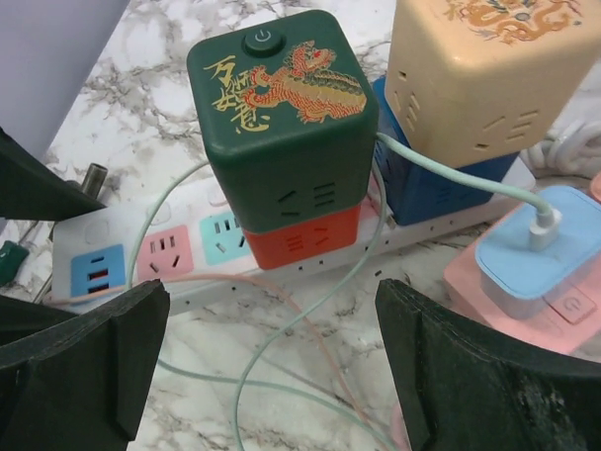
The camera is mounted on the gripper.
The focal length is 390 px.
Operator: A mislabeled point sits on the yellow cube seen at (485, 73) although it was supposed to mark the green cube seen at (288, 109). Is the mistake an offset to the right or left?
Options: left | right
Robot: right
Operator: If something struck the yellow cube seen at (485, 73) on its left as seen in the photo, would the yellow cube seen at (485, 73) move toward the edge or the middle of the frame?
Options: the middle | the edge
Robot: the edge
